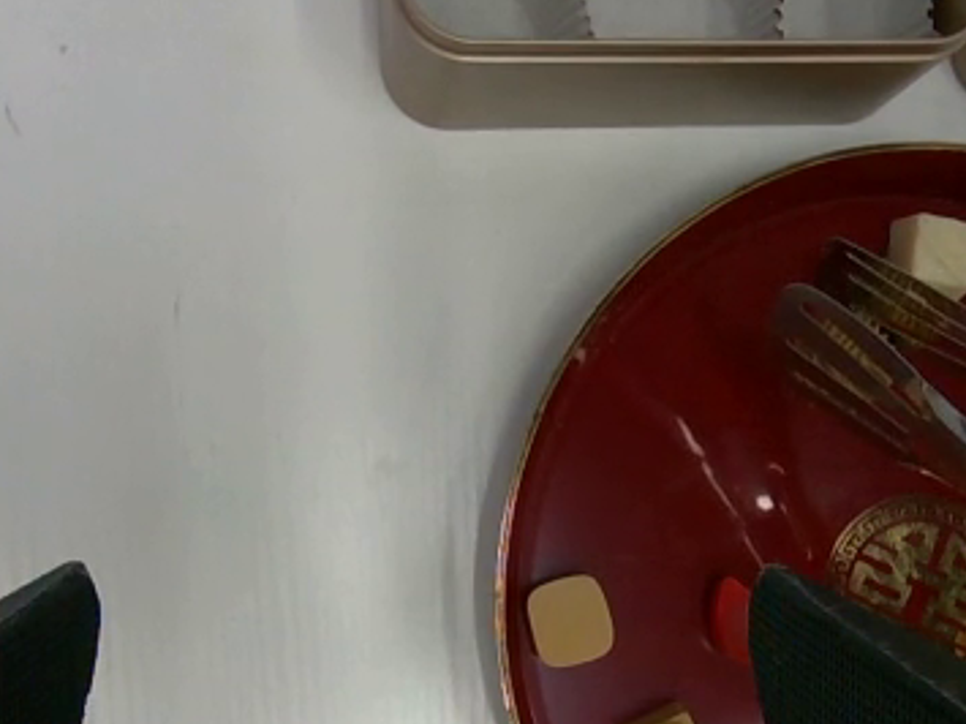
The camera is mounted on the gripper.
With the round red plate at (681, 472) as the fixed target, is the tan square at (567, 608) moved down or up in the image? up
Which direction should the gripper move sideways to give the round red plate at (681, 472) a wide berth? left
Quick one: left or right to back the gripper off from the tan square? left
